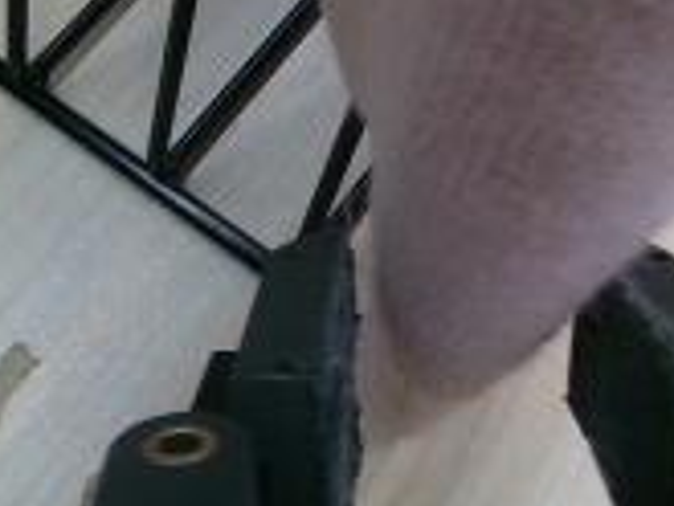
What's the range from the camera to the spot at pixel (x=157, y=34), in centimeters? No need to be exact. 18 centimeters
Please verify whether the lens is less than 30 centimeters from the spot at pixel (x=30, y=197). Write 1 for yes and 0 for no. 1
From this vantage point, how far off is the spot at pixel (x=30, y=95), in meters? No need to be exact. 0.17 meters
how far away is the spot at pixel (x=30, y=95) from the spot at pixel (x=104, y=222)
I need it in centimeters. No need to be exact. 3 centimeters
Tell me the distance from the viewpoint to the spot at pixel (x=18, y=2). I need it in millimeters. 154 millimeters
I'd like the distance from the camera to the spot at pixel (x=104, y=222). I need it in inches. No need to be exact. 7 inches
